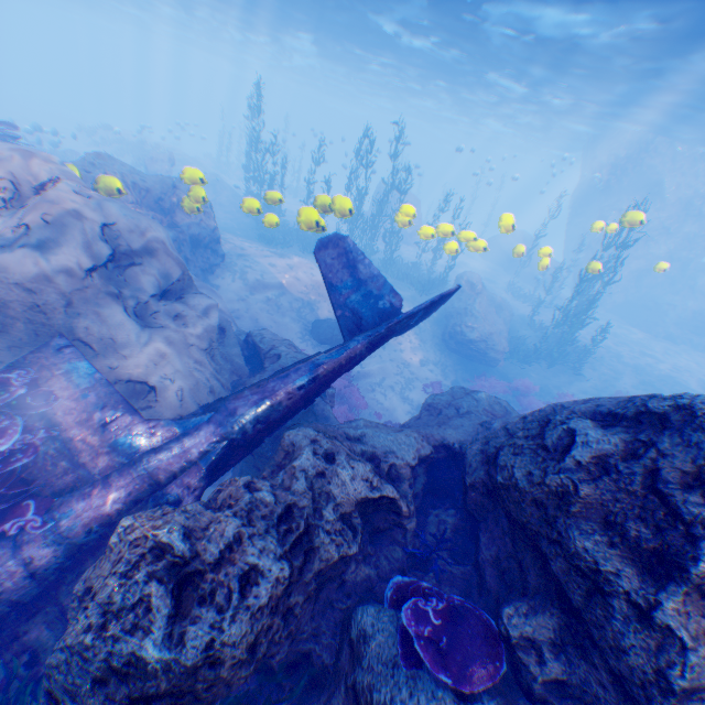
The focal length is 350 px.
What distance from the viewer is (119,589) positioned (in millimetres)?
3178

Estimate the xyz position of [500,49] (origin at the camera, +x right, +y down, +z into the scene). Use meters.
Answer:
(7.87, -16.13, 18.73)

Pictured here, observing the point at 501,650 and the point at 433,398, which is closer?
the point at 501,650

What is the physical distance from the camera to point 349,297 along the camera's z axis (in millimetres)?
7434

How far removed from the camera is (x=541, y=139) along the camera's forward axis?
130 feet

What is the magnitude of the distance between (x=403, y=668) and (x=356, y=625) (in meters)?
0.72

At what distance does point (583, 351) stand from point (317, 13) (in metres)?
25.8

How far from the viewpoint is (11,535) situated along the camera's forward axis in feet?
14.8

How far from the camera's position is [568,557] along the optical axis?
3.42m

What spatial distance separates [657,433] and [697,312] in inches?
1279

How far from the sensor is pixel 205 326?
7.83 meters

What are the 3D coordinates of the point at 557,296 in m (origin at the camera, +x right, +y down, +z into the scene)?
(17.65, -4.78, 30.28)

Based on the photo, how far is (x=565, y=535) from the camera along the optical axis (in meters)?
3.45

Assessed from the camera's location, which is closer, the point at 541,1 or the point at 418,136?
the point at 541,1

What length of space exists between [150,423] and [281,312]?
32.0 feet

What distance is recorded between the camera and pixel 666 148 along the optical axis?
85.8 feet

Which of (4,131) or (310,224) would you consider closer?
(310,224)

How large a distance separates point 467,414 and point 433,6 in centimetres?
1949

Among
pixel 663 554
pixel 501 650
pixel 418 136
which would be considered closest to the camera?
pixel 663 554

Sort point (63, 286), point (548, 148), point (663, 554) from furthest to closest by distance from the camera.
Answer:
point (548, 148)
point (63, 286)
point (663, 554)

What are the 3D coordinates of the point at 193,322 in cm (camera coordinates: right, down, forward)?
(-346, -66, 765)

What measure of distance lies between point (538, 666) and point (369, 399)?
10460mm

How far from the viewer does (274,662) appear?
4.08 meters
